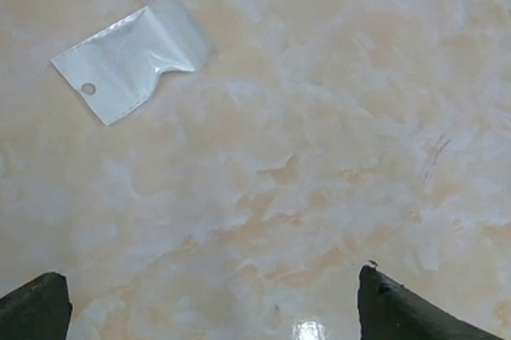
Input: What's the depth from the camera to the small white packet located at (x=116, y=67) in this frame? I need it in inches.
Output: About 12.2 inches from the camera.
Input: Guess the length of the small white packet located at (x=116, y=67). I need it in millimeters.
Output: I make the small white packet located at (x=116, y=67) about 79 millimeters.
